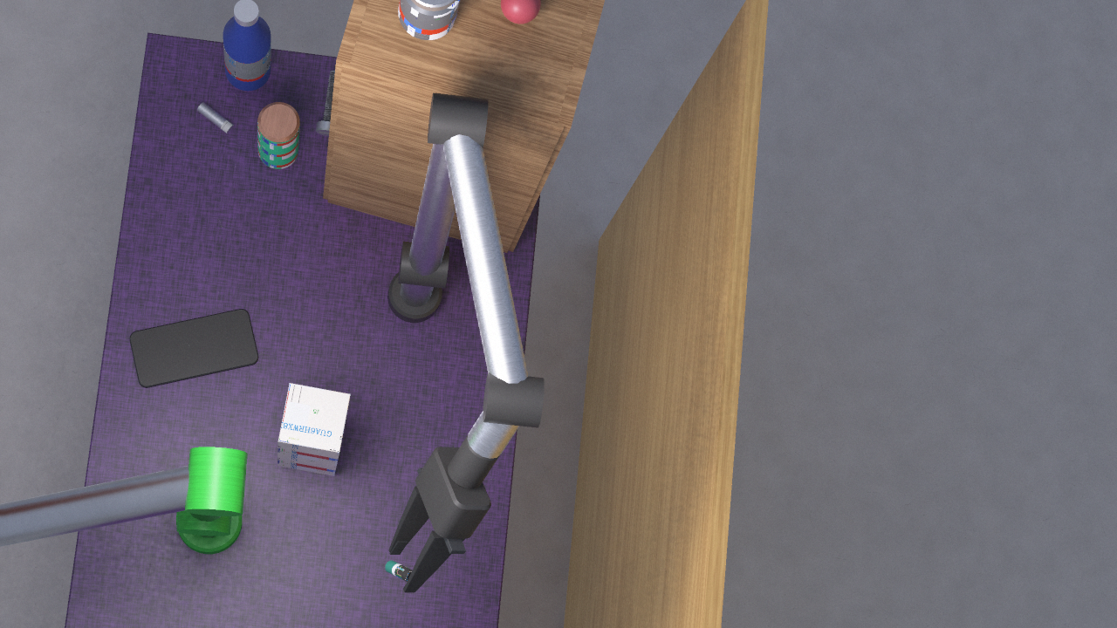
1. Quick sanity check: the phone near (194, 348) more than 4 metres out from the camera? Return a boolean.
False
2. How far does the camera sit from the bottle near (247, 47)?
Looks like 2.78 metres.
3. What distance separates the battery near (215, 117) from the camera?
Maybe 2.91 metres.
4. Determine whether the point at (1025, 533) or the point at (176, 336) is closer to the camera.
It's the point at (176, 336).
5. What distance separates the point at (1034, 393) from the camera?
Roughly 3.86 metres.
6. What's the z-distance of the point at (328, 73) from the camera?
The camera is 2.95 metres from the point at (328, 73).
